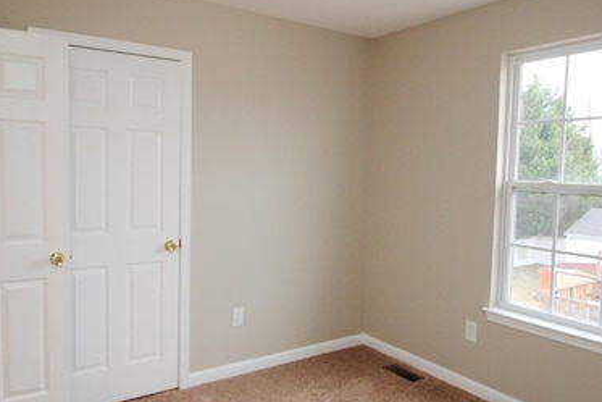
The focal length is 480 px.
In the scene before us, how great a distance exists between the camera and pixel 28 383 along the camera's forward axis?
242 cm

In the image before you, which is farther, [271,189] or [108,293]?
[271,189]

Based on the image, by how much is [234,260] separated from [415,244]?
1.32 metres

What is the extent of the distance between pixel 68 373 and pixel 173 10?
218 cm

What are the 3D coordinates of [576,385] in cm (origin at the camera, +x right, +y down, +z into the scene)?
(148, 99, 265)

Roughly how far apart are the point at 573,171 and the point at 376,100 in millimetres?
1586

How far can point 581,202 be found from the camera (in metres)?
2.72

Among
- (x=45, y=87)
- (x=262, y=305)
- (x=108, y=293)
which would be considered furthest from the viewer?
(x=262, y=305)

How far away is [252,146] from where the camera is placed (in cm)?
333

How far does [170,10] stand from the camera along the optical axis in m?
2.92

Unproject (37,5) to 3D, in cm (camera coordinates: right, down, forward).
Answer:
(-140, -104, 252)

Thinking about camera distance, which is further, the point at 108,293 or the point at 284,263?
the point at 284,263

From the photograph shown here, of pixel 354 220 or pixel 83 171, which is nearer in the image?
pixel 83 171

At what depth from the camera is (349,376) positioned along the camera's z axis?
11.1 feet

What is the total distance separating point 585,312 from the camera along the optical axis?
2724 millimetres

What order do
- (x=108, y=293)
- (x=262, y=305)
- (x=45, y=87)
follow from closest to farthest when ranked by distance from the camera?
(x=45, y=87) → (x=108, y=293) → (x=262, y=305)

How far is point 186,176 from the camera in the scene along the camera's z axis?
3032mm

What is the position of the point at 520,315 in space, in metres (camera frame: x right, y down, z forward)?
(1.32, 0.69, 2.97)

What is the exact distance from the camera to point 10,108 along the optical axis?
90.7 inches

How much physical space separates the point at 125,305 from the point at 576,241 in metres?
2.63

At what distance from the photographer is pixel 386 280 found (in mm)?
3815

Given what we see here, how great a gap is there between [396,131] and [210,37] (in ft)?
5.05

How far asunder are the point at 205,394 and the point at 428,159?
7.17 feet
